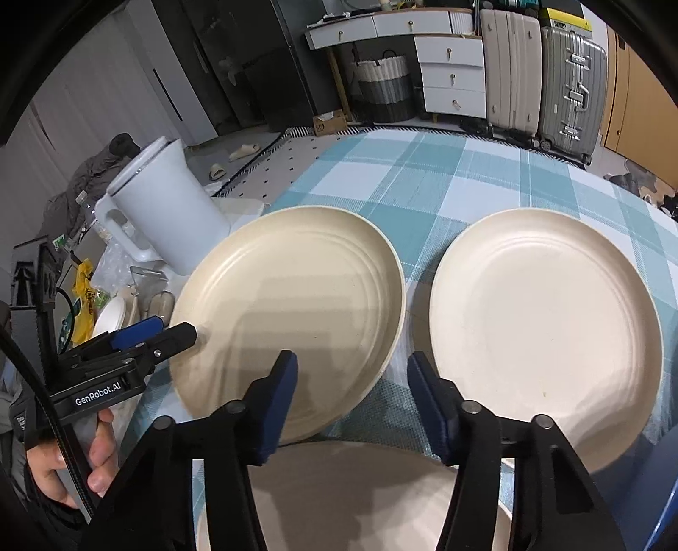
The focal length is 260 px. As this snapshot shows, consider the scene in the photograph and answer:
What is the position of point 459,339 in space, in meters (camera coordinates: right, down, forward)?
(0.071, 0.034, 0.163)

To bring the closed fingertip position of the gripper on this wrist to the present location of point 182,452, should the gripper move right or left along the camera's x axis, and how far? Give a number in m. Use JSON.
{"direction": "left", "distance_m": 0.056}

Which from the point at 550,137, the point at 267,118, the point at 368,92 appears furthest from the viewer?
the point at 267,118

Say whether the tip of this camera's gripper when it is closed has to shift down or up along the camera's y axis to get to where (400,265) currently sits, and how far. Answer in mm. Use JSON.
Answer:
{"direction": "up", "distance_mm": 53}

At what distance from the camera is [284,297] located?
0.219 m

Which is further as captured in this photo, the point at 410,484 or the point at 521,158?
the point at 521,158

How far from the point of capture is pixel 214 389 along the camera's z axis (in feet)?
0.597

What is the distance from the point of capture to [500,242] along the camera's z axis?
0.624 feet

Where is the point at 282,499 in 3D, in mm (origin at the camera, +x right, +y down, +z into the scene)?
(-42, 123, 111)

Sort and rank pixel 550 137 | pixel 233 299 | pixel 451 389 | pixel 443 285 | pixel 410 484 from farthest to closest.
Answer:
pixel 550 137 > pixel 233 299 > pixel 443 285 > pixel 410 484 > pixel 451 389

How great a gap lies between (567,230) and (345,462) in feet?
0.827

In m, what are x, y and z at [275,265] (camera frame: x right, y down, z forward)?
(-0.074, -0.024, 0.240)

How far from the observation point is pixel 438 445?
6.9 centimetres

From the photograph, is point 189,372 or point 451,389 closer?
point 451,389

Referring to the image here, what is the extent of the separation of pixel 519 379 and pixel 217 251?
292 millimetres

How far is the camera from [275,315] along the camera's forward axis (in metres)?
0.211

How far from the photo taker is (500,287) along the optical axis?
0.177 meters

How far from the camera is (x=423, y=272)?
0.205 m

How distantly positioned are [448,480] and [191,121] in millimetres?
3616

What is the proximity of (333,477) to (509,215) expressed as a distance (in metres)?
0.234

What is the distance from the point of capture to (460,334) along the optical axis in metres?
0.165

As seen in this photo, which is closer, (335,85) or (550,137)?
(550,137)

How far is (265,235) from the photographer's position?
0.255 meters

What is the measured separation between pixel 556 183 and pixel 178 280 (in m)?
0.613

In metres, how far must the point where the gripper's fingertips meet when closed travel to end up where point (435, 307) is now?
0.066

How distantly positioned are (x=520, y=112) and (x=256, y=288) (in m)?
1.667

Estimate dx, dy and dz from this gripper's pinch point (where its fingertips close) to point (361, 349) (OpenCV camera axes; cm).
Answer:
(0.5, 0.4, 4.6)
